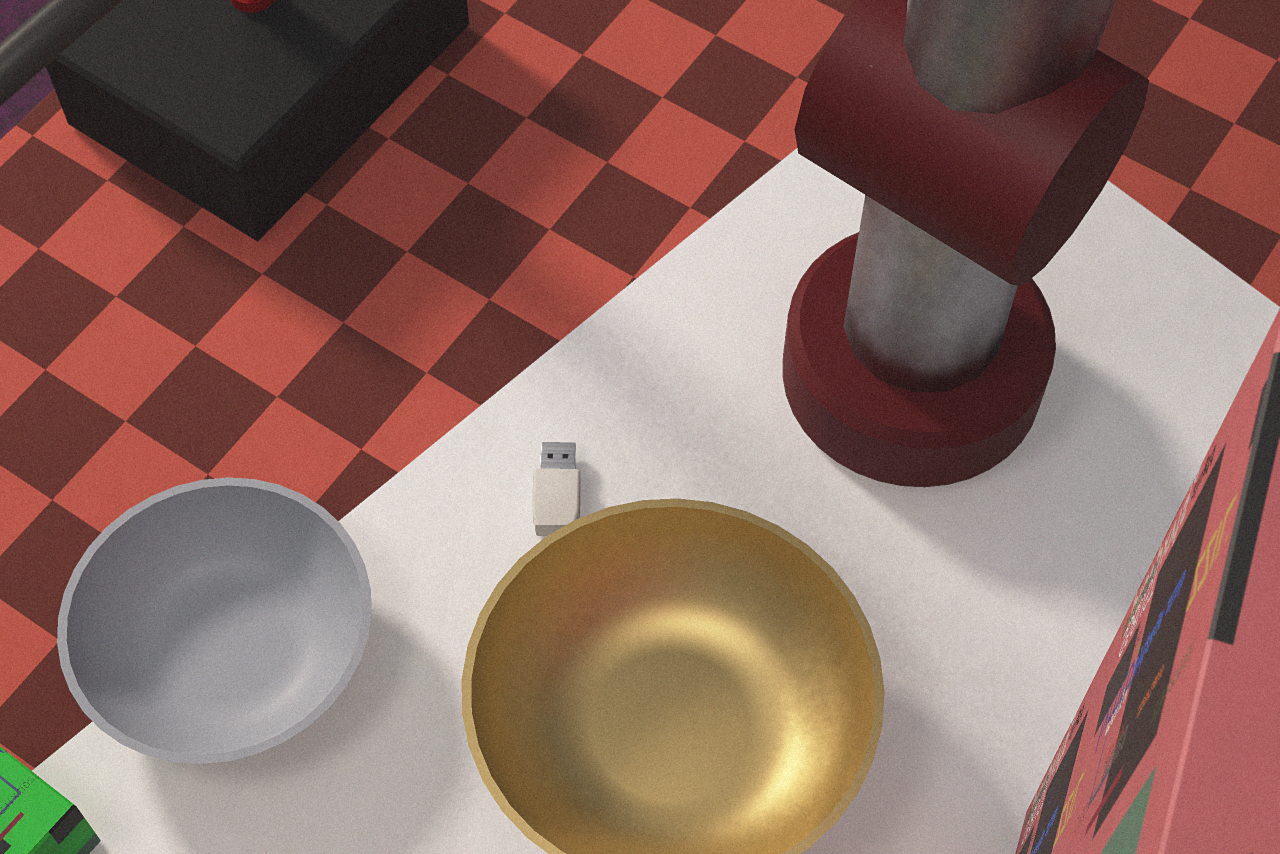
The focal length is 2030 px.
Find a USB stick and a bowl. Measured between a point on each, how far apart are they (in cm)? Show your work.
USB stick: at (556, 488), depth ~ 68.7 cm
Bowl: at (214, 620), depth ~ 66.9 cm
Gap in the image plane ~ 12.0 cm
Depth gap = 68.7 - 66.9 = 1.8 cm
Distance = sqrt(gap in the image plane**2 + depth gap**2) = sqrt(12.0**2 + 1.8**2) = 12.1 cm
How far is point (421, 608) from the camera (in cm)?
67.5
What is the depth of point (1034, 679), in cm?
66.3
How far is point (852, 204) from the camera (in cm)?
75.8
